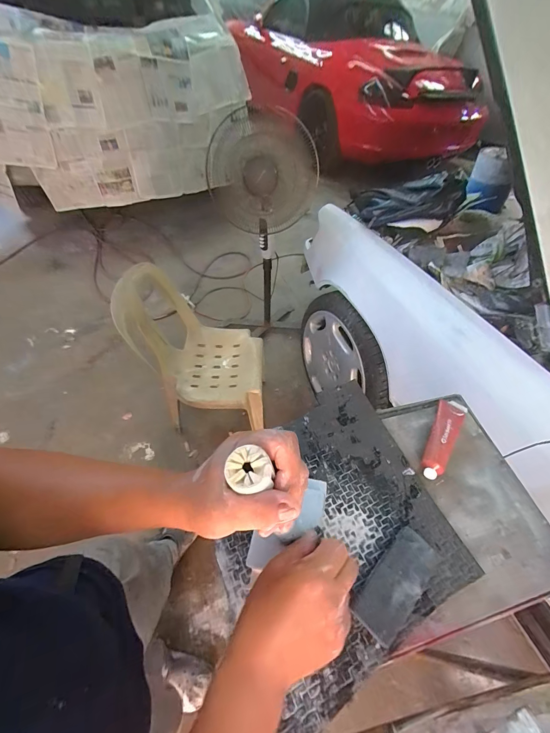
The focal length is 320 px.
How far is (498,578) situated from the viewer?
0.463 metres

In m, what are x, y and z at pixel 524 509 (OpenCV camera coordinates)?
(0.407, 0.233, 0.524)

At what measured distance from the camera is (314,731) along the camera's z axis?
35.4 centimetres

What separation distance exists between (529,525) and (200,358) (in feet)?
3.775

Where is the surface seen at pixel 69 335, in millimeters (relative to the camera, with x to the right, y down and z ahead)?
(-1232, -187, 1927)

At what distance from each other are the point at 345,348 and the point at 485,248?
571 millimetres

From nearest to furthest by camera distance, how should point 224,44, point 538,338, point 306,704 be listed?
point 306,704, point 538,338, point 224,44

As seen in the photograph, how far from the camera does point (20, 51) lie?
1806 millimetres

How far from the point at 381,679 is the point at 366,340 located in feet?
3.720

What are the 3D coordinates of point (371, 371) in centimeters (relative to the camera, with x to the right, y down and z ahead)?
(36.2, 1.8, 120.1)

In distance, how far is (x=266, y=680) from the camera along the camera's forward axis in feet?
0.854

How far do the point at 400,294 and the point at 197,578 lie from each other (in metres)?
1.259

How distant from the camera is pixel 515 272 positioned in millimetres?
969

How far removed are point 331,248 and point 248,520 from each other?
124.7 centimetres

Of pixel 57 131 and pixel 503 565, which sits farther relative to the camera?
pixel 57 131

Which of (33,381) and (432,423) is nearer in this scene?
(432,423)

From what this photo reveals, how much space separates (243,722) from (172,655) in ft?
3.492

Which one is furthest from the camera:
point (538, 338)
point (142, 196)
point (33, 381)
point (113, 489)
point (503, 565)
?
point (142, 196)

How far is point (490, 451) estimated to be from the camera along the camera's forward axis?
1.901 ft

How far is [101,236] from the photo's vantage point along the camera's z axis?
2.448m

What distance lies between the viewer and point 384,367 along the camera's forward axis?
3.824 feet

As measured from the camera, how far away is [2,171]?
2.051 metres

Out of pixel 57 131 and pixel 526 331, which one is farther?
pixel 57 131
